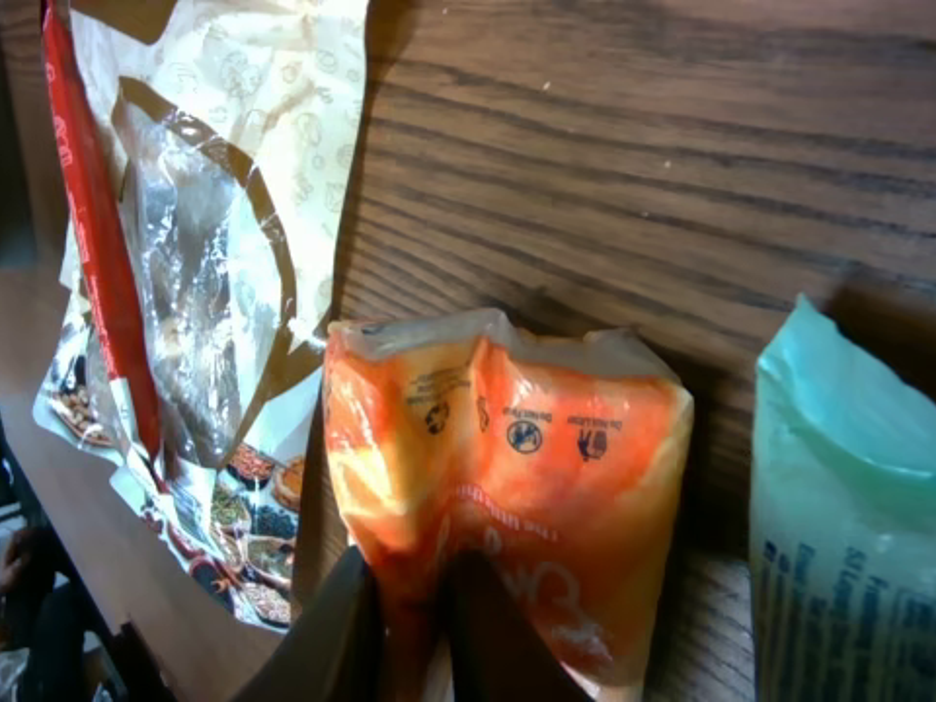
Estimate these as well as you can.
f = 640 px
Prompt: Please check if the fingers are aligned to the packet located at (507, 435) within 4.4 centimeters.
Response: yes

